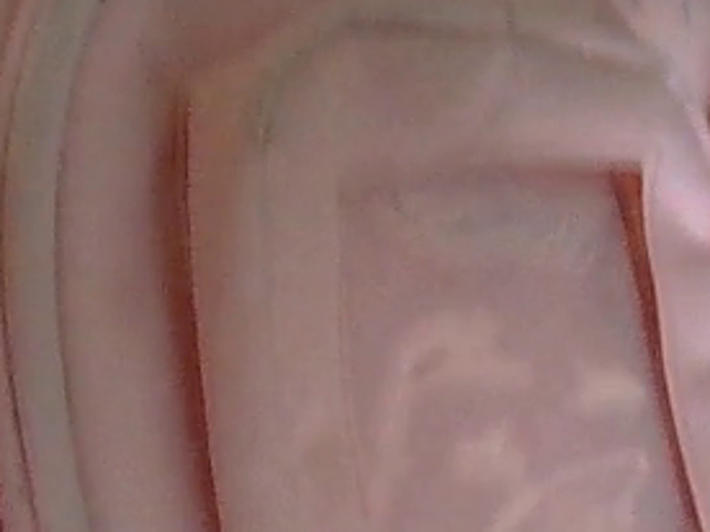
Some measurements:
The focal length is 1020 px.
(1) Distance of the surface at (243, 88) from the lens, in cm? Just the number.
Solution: 11.5
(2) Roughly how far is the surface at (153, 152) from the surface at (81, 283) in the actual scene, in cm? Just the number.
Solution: 1.8
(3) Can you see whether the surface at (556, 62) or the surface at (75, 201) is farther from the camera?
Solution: surface at (556, 62)
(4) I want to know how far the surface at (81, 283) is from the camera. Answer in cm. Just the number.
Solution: 10.1
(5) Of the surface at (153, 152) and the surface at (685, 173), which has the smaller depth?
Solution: surface at (153, 152)
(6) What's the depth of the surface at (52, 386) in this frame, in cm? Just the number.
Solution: 9.7
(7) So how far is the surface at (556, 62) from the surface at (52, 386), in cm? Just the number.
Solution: 9.5
